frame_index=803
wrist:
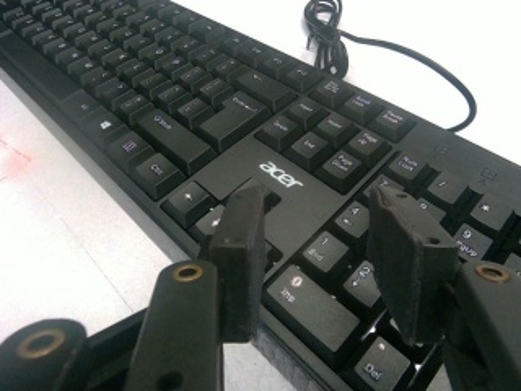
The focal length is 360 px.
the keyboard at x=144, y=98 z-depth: 19.9 centimetres
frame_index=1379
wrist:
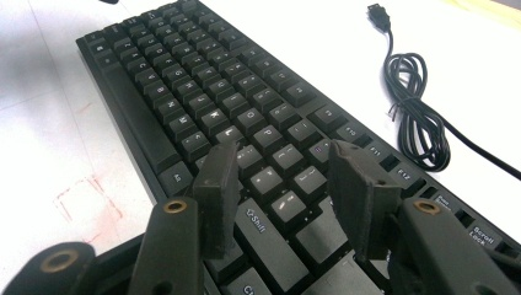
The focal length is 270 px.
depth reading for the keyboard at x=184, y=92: 18.9 centimetres
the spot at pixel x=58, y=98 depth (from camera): 22.0 centimetres
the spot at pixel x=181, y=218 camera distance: 6.7 centimetres
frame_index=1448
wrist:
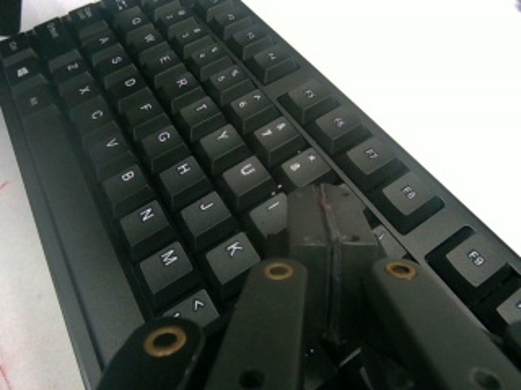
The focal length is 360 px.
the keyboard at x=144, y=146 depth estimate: 13.9 centimetres
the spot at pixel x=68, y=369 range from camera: 12.1 centimetres
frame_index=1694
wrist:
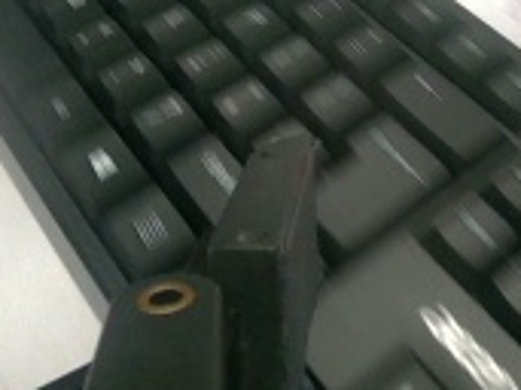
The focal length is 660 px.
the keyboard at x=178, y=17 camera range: 19.6 centimetres
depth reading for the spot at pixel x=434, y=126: 16.3 centimetres
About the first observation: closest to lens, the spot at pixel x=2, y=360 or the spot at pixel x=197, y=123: the spot at pixel x=2, y=360
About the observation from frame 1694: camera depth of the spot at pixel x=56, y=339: 16.9 centimetres
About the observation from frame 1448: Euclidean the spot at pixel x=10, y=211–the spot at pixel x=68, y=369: 7.4 centimetres
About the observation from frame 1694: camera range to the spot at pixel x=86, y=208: 16.7 centimetres
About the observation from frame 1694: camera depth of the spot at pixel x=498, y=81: 16.9 centimetres
